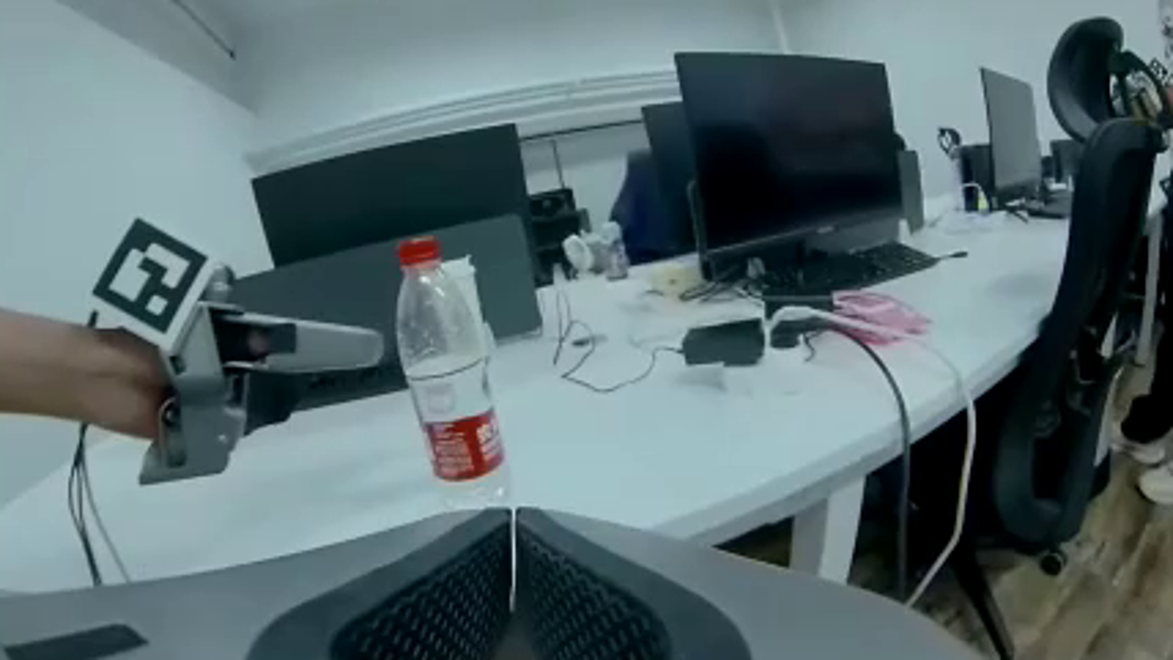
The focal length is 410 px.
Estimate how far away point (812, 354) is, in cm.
45.6
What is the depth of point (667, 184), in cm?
96.4
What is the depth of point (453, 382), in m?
0.300
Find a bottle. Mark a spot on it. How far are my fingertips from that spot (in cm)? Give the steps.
Where the fingertips would meet: at (501, 494), depth ≈ 10.7 cm
Bottle: at (442, 351), depth ≈ 29.6 cm
Ahead = object depth − fingertip depth = 29.6 − 10.7 = 18.9 cm
Right of the fingertips ≈ -5.4 cm
Down from the fingertips ≈ -1.6 cm
Straight-line distance = √(ahead² + right² + down²) = √(18.9² + (-5.4)² + (-1.6)²) = 19.7 cm
